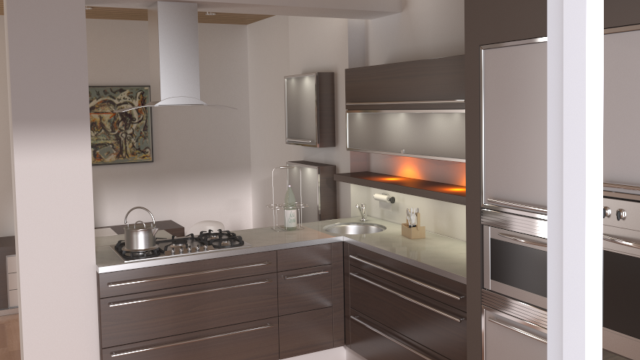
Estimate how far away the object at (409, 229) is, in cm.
423.9
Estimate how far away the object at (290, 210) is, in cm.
455.5
